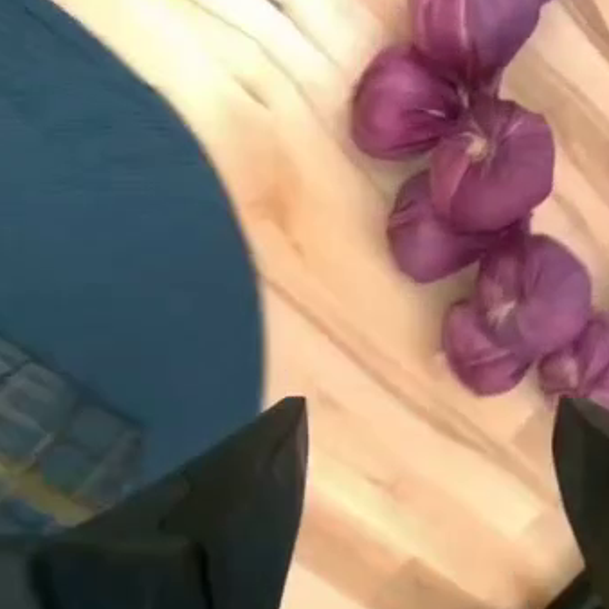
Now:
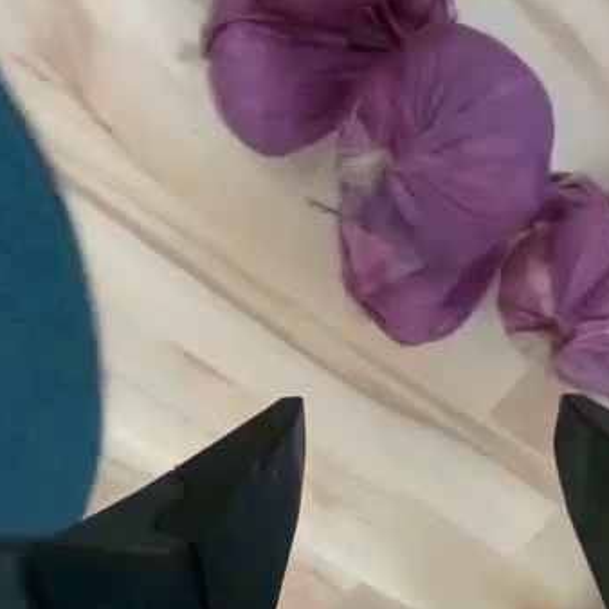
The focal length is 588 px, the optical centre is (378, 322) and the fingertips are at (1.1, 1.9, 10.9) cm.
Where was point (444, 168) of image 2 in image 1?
[544, 312]
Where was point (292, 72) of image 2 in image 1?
[458, 251]
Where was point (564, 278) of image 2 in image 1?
[585, 365]
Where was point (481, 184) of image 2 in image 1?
[561, 321]
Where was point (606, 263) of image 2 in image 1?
[608, 359]
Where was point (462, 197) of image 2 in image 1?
[549, 327]
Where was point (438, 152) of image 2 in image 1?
[542, 303]
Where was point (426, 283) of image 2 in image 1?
[508, 363]
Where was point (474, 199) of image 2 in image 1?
[555, 328]
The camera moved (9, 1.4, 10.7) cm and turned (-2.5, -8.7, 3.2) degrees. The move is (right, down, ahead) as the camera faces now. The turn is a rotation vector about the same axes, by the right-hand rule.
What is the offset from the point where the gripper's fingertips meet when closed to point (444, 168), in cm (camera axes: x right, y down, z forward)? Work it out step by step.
In image 1: (544, 312)
Lens distortion: small
Without the rotation = (544, 312) rotated by (2.5, 8.7, -3.2) degrees = (644, 273)
Parallax in x = 644 - 444 = 200 px
Pixels from centre = 644 - 378 = 266 px
Depth = (focal length · move right - pixels from centre · move ahead) / parallax = (588 · 9 - 266 · 10.7) / 200 = (5292 - 2846.2) / 200 = 2445.8 / 200 = 12.2 cm
Right of the camera = (x - centre x) · depth / focal length = (444 - 378) · 12.2 / 588 = 1.4 cm
Down from the camera = (y - centre y) · depth / focal length = (168 - 322) · 12.2 / 588 = -3.2 cm
From the fingertips = (right, down, depth) - fingertips = (1.4, -3.2, 12.2) - (1.1, 1.9, 10.9) = (0.3, -5.1, 1.3) cm
Is that point where the fingertips would close? no
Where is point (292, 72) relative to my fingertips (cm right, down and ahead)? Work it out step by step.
In image 1: (458, 251)
Lens distortion: small
Without the rotation = (458, 251) rotated by (2.5, 8.7, -3.2) degrees = (547, 215)
Parallax in x = 547 - 292 = 255 px
Pixels from centre = 547 - 378 = 169 px
Depth = (focal length · move right - pixels from centre · move ahead) / parallax = (588 · 9 - 169 · 10.7) / 255 = (5292 - 1808.3) / 255 = 3483.7 / 255 = 13.7 cm
Right of the camera = (x - centre x) · depth / focal length = (292 - 378) · 13.7 / 588 = -2.0 cm
Down from the camera = (y - centre y) · depth / focal length = (72 - 322) · 13.7 / 588 = -5.8 cm
From the fingertips = (right, down, depth) - fingertips = (-2.0, -5.8, 13.7) - (1.1, 1.9, 10.9) = (-3.1, -7.7, 2.8) cm
Is that point where the fingertips would close? no
